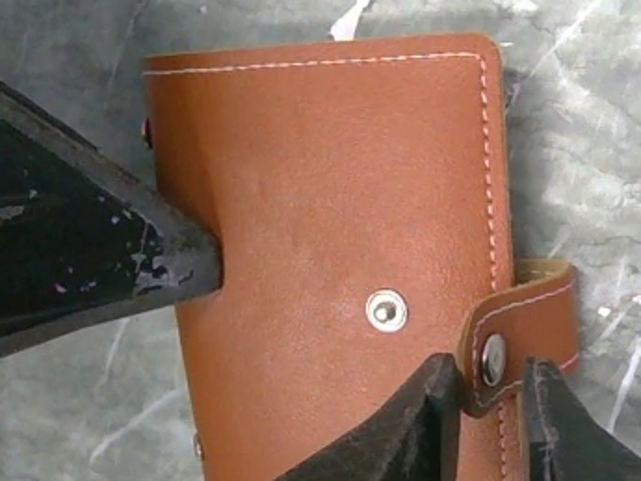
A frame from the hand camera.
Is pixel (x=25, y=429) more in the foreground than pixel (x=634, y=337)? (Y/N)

N.

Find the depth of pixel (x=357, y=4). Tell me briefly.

6.7 inches or so.

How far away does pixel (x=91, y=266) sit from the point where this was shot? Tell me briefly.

Pixel (x=91, y=266) sits about 6.4 inches away.

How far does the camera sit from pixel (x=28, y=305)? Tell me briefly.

6.3 inches, roughly.

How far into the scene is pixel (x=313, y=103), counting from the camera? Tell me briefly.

About 6.3 inches.

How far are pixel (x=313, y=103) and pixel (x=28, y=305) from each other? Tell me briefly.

Estimated: 2.5 inches.

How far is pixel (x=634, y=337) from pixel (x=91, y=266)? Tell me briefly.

Looks like 4.2 inches.

